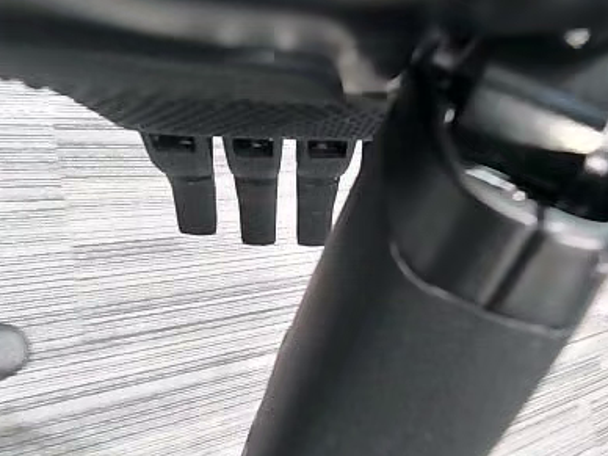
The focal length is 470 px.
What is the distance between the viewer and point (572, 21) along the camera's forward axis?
0.054 meters

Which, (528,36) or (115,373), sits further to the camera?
(115,373)

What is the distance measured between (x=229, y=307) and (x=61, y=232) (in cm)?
22.0

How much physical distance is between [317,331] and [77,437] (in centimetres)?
57.4

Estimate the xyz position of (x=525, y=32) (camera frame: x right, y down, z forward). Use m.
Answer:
(0.024, -0.021, 0.055)

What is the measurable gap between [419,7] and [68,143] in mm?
607

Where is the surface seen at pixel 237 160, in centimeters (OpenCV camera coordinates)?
(-1.8, -1.7, 12.9)

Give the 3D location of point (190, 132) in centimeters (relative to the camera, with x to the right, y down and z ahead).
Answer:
(-1.9, -1.5, 8.0)

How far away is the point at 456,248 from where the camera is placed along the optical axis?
0.170ft

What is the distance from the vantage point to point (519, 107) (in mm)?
56

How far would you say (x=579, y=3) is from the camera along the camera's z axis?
0.053 m

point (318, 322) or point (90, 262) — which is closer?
point (318, 322)

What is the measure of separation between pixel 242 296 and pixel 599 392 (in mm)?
807

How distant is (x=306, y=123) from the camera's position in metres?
0.074

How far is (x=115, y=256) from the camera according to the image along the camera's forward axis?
0.574 meters

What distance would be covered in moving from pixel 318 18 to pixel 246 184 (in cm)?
10.3

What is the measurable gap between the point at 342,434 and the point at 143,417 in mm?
567

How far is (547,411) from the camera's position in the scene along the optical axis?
0.869 m

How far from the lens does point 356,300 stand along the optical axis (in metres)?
0.057

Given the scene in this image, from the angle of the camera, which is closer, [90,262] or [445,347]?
[445,347]

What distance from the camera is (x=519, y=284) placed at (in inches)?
2.04
